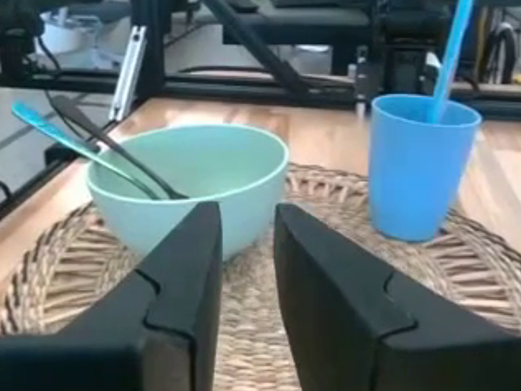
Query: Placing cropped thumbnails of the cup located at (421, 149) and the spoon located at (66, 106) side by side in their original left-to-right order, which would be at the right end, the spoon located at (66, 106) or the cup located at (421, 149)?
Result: The cup
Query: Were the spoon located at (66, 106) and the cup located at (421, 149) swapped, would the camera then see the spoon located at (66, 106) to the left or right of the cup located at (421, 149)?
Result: Right
